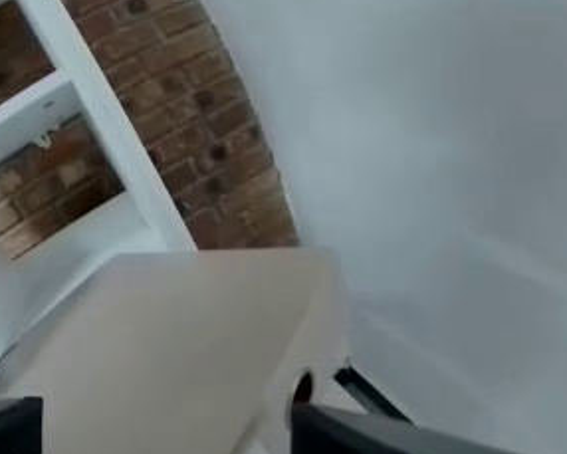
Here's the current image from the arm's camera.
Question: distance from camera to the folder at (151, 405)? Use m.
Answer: 0.11

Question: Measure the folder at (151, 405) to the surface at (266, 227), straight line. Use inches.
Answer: 26

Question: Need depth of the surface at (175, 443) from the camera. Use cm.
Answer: 10

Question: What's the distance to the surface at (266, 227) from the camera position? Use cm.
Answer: 76

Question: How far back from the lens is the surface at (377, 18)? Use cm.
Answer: 37

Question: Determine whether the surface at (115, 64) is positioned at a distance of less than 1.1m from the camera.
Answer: Yes.

